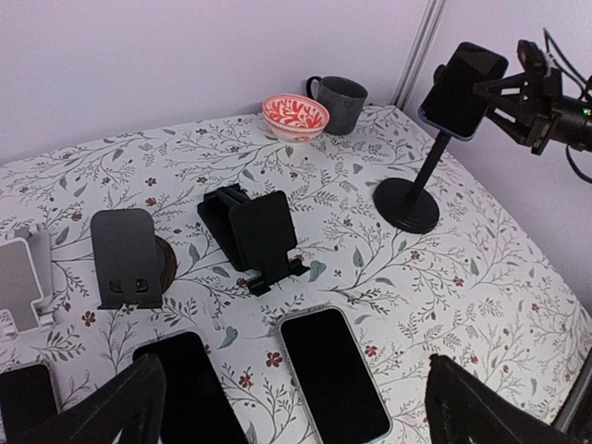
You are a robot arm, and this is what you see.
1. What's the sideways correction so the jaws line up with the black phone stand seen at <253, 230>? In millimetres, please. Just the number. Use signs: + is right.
-41
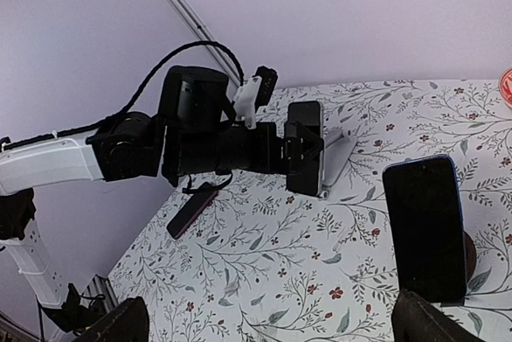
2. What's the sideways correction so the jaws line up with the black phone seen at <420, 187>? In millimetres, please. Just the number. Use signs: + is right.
+138
